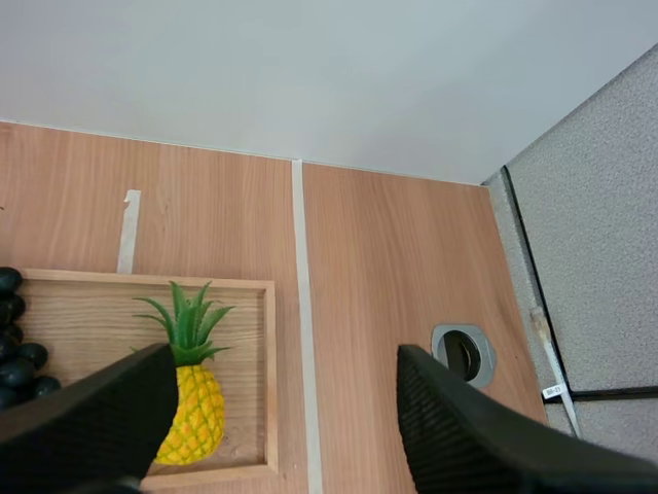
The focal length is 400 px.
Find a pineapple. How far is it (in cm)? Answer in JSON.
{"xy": [192, 439], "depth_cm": 26.4}
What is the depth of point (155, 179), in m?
0.394
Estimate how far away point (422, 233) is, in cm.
47.9
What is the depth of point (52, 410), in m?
0.070
